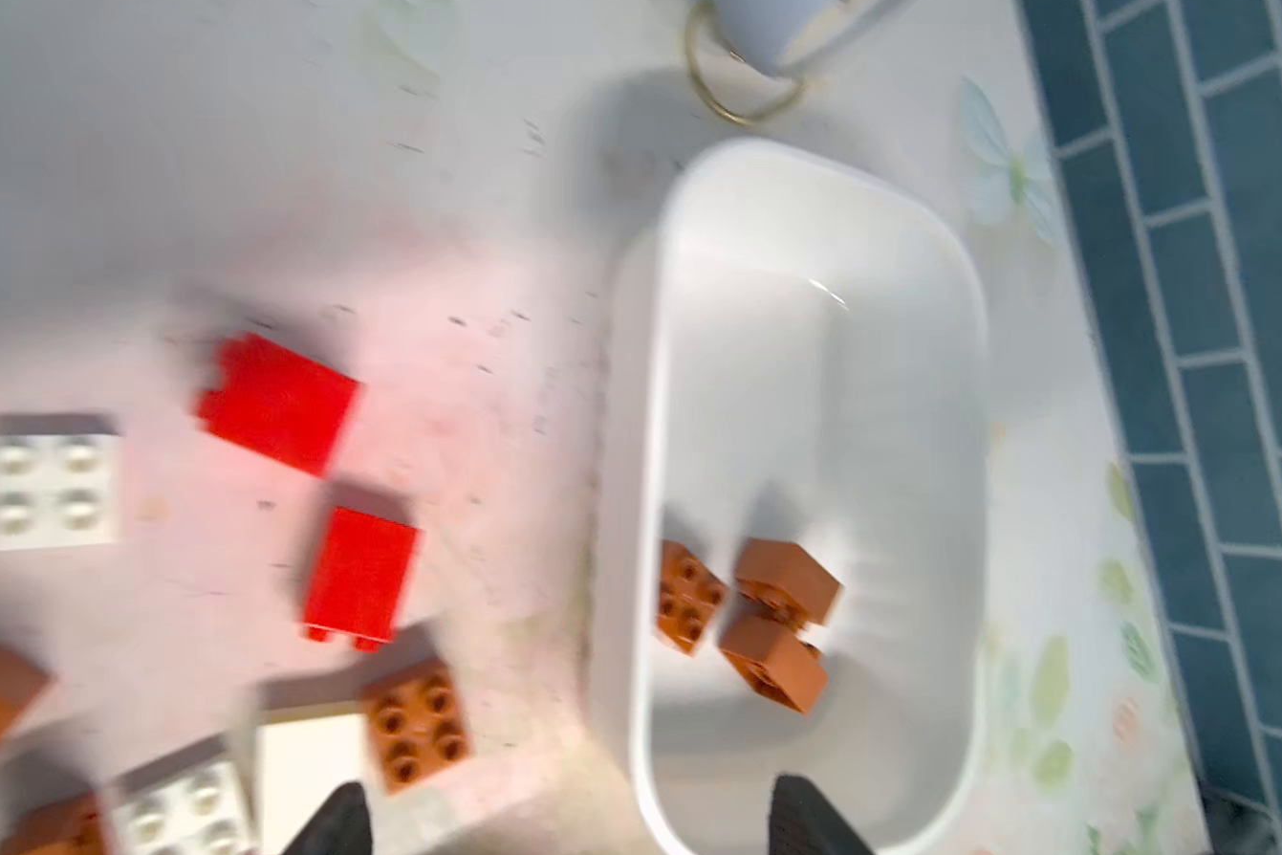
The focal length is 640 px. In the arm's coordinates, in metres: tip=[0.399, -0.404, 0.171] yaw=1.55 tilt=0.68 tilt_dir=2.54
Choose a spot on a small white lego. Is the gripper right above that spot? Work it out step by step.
Small white lego: at (54, 476)
Going straight down, the gripper lands at: (393, 628)
Error right in the image ≈ -0.102 m
Error up in the image ≈ 0.049 m
Image right, in the arm's axes = (cos(yaw), sin(yaw)) = (cos(1.55), sin(1.55)) = (0.021, 1.000)
Image up, in the arm's axes = (-sin(yaw), cos(yaw)) = (-1.000, 0.021)
Move = error right · image right + error up · image up = -0.102 · (0.021, 1.000) + 0.049 · (-1.000, 0.021) = (-0.051, -0.101) m
Target = tip + move = (0.399, -0.404) + (-0.051, -0.101) = (0.348, -0.505) m
Distance to move = √((-0.051)² + (-0.101)²) = 0.113 m
Lined up (within 0.02 m)? 0.113 ≥ 0.02, so no
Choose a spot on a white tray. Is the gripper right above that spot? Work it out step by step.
White tray: at (799, 321)
Going straight down, the gripper lands at: (393, 628)
Error right in the image ≈ 0.194 m
Error up in the image ≈ 0.124 m
Image right, in the arm's axes = (cos(yaw), sin(yaw)) = (cos(1.55), sin(1.55)) = (0.021, 1.000)
Image up, in the arm's axes = (-sin(yaw), cos(yaw)) = (-1.000, 0.021)
Move = error right · image right + error up · image up = 0.194 · (0.021, 1.000) + 0.124 · (-1.000, 0.021) = (-0.120, 0.197) m
Target = tip + move = (0.399, -0.404) + (-0.120, 0.197) = (0.279, -0.207) m
Distance to move = √((-0.120)² + 0.197²) = 0.231 m
Lined up (within 0.02 m)? 0.231 ≥ 0.02, so no
